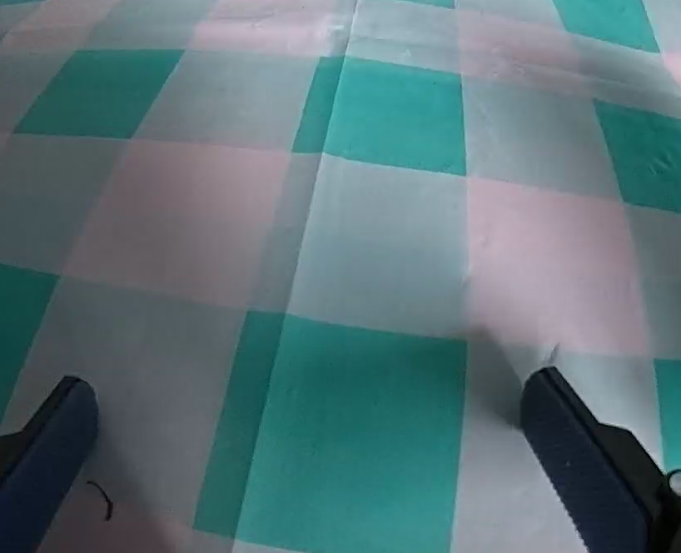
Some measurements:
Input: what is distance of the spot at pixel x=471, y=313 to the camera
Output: about 13.1 cm
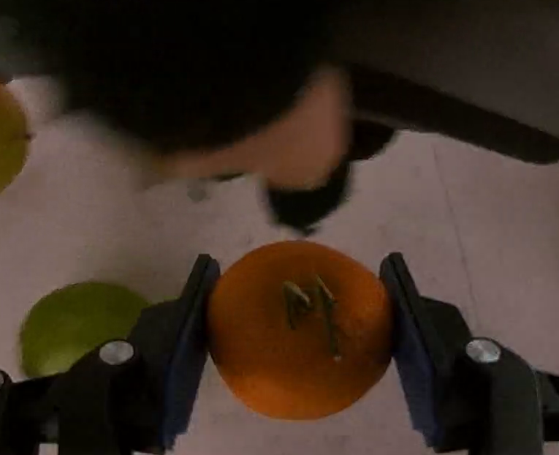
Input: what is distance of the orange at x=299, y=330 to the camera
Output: about 9.1 cm
